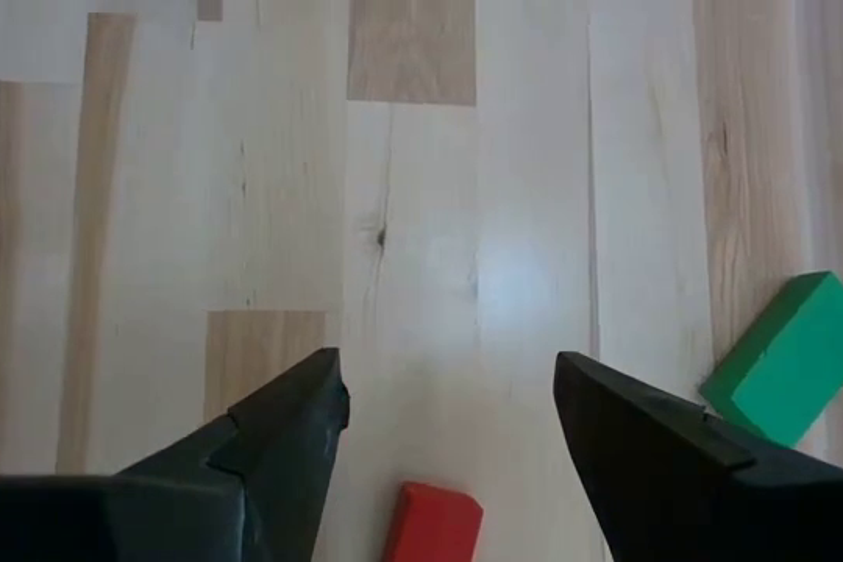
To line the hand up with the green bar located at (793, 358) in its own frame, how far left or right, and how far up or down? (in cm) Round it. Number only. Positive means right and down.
(12, 3)

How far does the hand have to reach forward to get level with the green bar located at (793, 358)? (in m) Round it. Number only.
0.05

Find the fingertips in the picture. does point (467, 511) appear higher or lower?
Lower

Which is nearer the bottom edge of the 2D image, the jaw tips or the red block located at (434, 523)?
The red block located at (434, 523)

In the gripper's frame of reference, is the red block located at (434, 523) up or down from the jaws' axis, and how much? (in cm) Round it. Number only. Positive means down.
6

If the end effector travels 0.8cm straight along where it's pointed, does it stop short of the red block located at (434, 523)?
Yes

